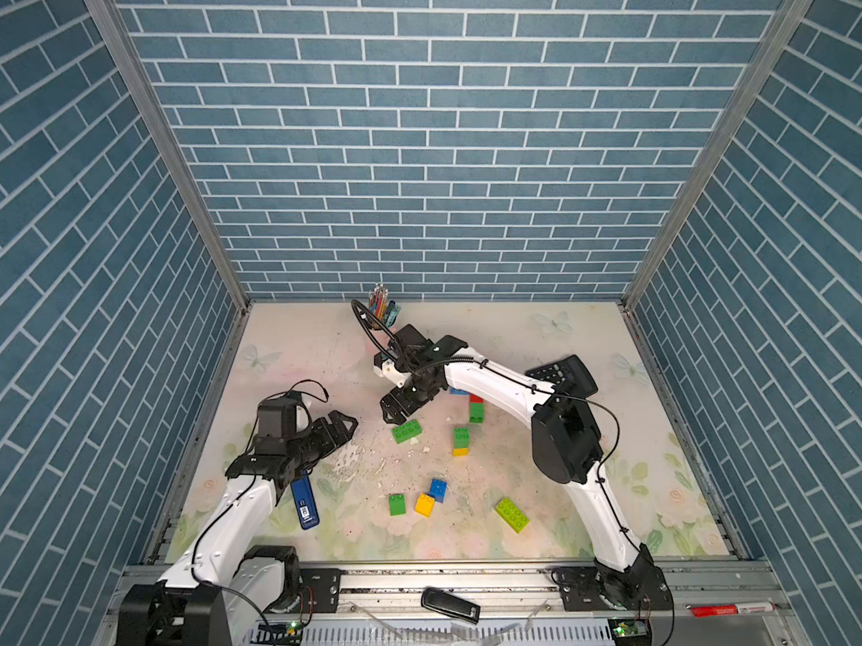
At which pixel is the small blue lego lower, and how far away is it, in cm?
(438, 488), 83.9 cm
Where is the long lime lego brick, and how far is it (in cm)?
(509, 510), 83.6 cm
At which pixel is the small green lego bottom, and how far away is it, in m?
(397, 501), 0.838 m
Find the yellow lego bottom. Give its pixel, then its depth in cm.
(424, 504), 83.7 cm
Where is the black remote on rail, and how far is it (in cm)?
(439, 599), 71.3 cm
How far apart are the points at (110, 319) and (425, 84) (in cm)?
74.4
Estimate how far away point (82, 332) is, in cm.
67.4
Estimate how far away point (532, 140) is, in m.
0.901
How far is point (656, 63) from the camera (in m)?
0.790
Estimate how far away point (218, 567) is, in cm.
44.7
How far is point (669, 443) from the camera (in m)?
0.962
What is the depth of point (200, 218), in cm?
101.7
